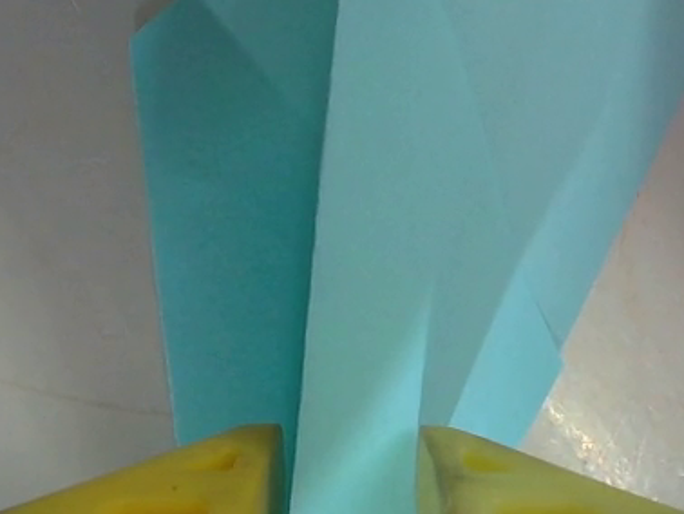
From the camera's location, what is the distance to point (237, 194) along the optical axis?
0.414 feet

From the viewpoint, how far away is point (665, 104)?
0.161m

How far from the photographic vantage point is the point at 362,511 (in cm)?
11.1

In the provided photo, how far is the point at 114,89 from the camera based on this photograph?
0.125 metres

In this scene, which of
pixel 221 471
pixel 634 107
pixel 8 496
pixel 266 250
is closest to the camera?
pixel 221 471

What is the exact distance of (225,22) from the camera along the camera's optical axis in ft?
0.443

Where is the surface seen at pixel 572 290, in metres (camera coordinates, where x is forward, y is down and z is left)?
(0.141, 0.006, -0.045)

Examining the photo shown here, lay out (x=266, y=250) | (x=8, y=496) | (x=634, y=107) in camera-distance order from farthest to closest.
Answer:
(x=634, y=107)
(x=266, y=250)
(x=8, y=496)

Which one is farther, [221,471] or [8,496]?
[8,496]

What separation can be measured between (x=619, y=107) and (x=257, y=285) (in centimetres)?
8.7

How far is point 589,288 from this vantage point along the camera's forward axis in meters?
0.142

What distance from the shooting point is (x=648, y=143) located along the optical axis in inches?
6.15

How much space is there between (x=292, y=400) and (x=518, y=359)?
4.3 cm

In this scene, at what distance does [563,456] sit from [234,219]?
2.87 inches

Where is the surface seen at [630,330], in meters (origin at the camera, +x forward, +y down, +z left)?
(0.143, 0.014, -0.058)

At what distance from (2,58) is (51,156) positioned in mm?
20

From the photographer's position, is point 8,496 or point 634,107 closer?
point 8,496

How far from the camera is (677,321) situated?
0.481ft

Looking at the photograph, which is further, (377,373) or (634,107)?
(634,107)

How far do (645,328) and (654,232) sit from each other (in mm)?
22

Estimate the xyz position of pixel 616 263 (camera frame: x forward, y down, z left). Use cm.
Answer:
(14.6, 0.1, -5.6)

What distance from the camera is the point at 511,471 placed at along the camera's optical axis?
0.260 feet
